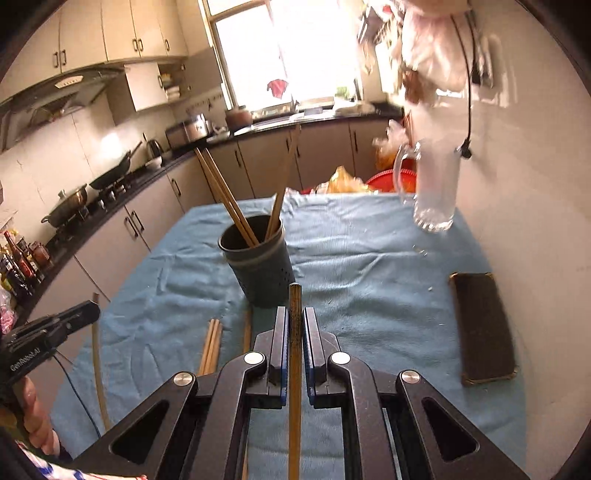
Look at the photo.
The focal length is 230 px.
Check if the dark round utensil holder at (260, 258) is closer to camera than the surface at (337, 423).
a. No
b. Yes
a
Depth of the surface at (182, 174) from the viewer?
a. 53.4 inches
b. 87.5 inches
a
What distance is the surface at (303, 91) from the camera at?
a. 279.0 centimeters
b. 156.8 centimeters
b
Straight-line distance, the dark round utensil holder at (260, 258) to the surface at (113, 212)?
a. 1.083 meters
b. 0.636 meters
a
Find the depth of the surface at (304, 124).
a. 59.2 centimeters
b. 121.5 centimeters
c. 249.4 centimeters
b
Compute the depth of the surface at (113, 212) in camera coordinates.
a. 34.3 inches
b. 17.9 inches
a
